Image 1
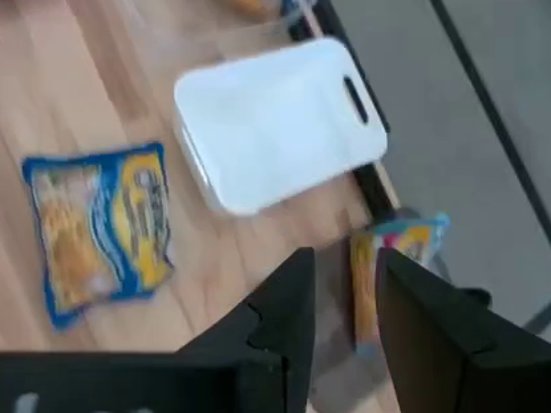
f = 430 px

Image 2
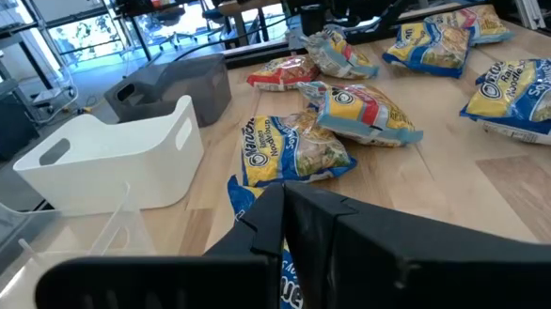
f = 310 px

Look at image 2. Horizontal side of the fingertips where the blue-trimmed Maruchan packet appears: right
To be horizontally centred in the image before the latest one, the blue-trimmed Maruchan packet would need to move right.
